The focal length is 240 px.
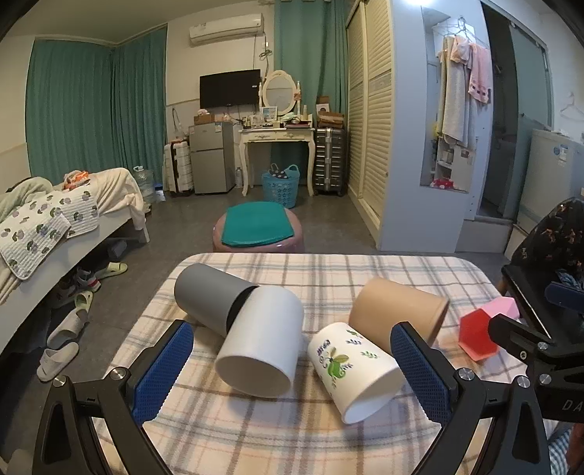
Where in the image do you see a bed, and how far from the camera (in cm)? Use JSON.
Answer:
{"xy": [111, 229], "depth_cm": 117.9}

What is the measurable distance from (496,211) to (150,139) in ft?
13.379

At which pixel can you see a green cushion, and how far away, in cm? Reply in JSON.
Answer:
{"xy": [257, 227], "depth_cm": 65.1}

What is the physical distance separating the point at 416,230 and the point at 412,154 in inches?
19.18

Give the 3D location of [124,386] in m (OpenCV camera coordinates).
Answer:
(-0.055, 0.047, 0.053)

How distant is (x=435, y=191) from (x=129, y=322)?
1.822 metres

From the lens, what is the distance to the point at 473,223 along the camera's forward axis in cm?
135.0

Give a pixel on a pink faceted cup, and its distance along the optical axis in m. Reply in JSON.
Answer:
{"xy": [482, 331], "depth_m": 0.201}

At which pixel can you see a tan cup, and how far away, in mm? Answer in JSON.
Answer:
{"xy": [396, 309], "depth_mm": 210}

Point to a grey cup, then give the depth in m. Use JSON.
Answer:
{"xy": [207, 297], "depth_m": 0.246}

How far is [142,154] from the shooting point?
2.815m

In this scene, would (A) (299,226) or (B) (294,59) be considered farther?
(B) (294,59)

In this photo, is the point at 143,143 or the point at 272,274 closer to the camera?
the point at 272,274

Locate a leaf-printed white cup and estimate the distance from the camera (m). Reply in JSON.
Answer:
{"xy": [353, 371], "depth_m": 0.162}

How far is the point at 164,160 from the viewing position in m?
2.536

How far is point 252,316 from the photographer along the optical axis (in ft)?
0.698

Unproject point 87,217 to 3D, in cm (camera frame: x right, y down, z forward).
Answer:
(-109.3, -13.4, 94.3)

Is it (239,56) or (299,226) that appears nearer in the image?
(299,226)

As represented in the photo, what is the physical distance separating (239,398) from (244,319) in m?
0.083

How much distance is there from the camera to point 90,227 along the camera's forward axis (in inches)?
37.88

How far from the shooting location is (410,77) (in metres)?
0.988

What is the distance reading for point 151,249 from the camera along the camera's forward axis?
151.6 cm

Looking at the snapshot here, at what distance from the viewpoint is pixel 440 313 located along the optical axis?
7.10 inches
